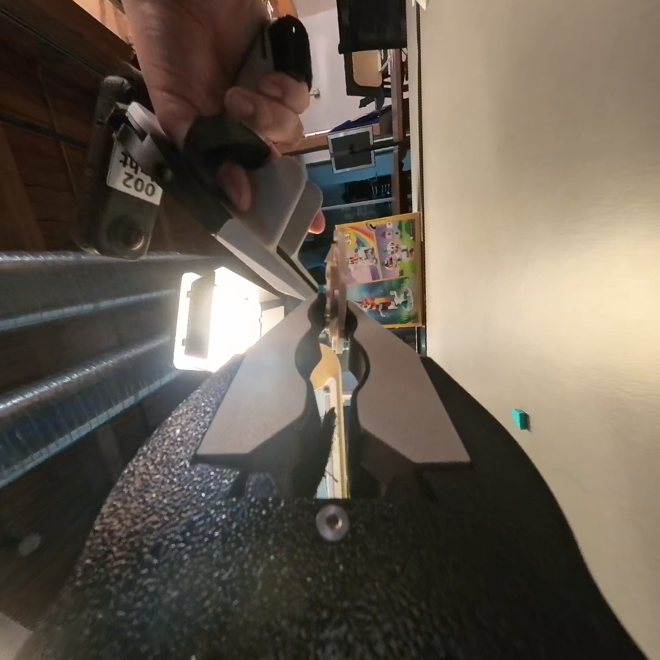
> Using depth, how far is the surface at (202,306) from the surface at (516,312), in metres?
0.538 m
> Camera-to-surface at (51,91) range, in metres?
2.284 m
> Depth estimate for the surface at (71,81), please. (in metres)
2.441 m
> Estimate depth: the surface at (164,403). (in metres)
3.174 m
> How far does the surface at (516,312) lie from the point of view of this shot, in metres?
0.135 m
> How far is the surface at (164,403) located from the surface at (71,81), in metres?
3.142 m
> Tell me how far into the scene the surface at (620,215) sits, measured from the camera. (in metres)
0.073 m
